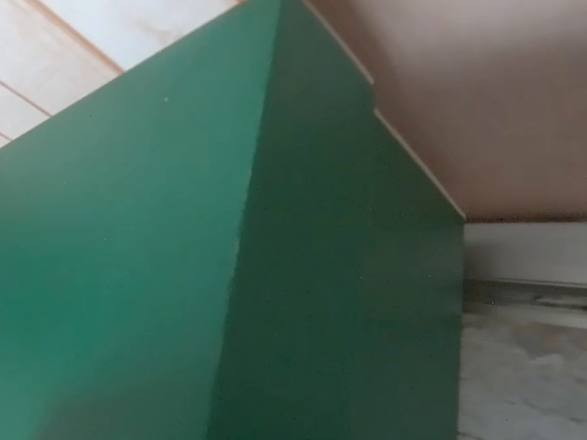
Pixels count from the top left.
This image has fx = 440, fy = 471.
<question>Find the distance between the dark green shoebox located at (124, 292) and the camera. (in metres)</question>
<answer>0.090 metres</answer>
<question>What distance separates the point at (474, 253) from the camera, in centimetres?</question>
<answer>18.3 centimetres</answer>
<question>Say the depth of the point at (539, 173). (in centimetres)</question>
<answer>15.6 centimetres</answer>
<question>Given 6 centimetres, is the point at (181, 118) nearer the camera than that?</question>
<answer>no</answer>
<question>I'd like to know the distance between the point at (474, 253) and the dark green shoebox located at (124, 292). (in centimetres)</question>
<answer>13.6 centimetres</answer>
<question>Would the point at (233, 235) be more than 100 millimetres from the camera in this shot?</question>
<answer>no</answer>
